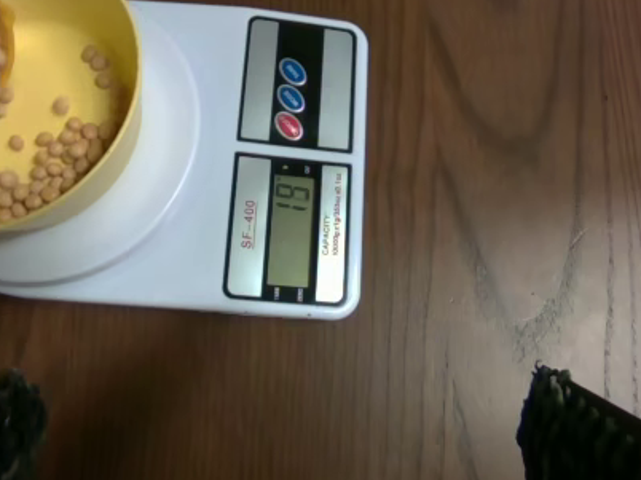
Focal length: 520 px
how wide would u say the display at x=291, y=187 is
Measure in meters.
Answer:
Something like 0.018 m.
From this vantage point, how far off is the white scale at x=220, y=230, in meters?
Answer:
0.236 m.
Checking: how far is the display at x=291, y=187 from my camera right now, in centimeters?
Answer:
Depth: 24.4 cm.
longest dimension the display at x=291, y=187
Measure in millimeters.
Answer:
Roughly 51 mm.
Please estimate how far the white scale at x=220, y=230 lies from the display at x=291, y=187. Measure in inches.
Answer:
Looks like 1.5 in.
